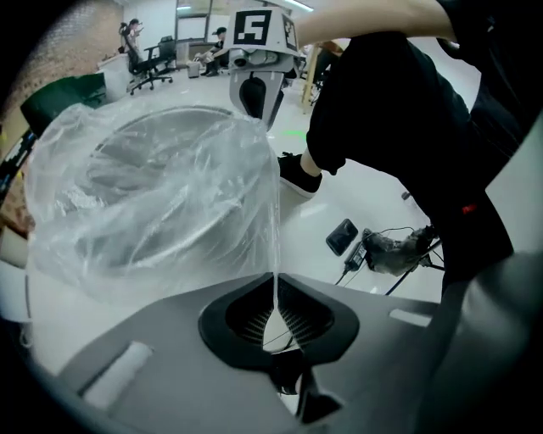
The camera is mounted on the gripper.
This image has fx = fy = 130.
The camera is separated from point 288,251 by 40.1 centimeters.
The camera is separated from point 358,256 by 40.8 centimeters.
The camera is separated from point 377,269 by 36.8 centimeters.
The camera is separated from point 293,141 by 70.8 centimeters.
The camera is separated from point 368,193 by 62.1 centimeters.
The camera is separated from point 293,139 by 71.6 centimeters.
